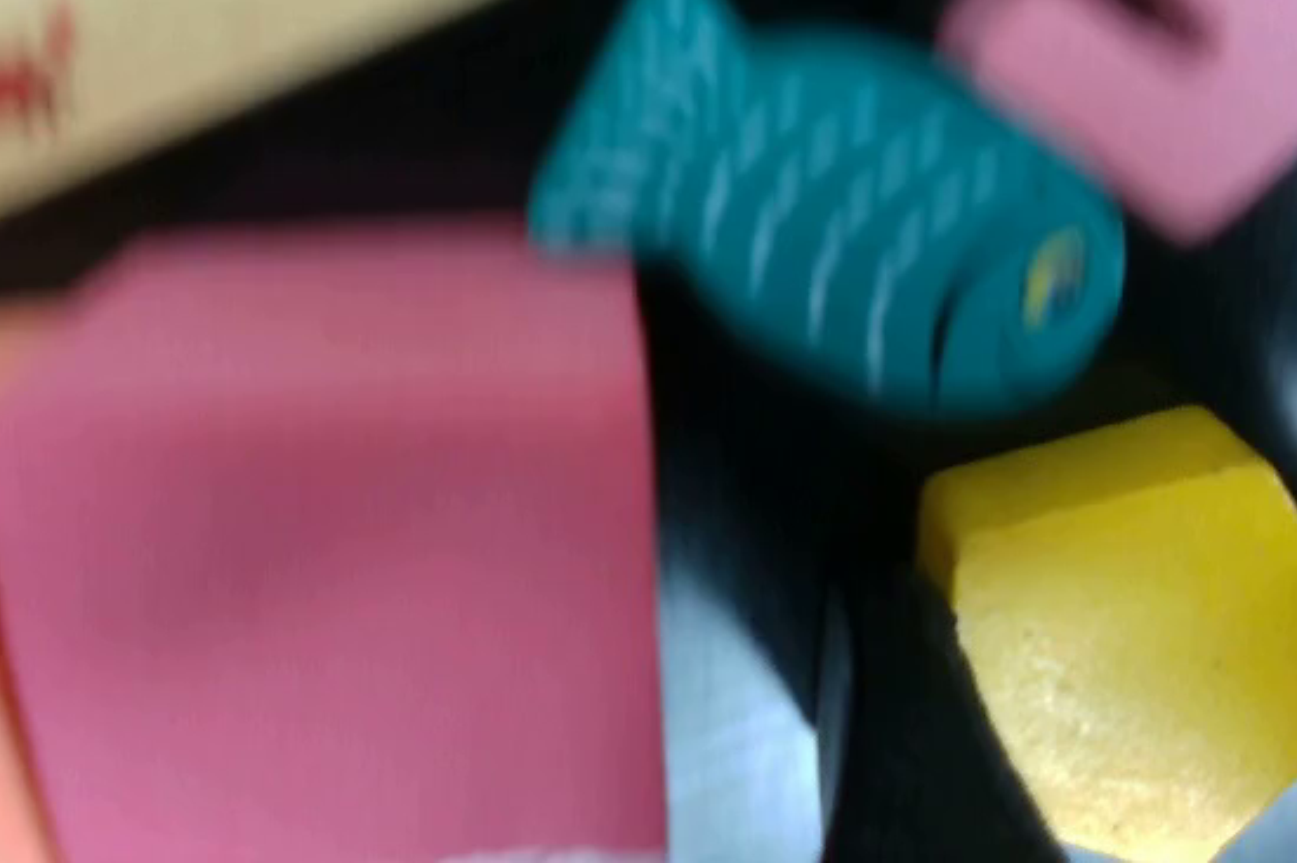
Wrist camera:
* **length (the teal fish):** 0.04 meters.
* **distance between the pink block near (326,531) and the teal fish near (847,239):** 0.04 meters.
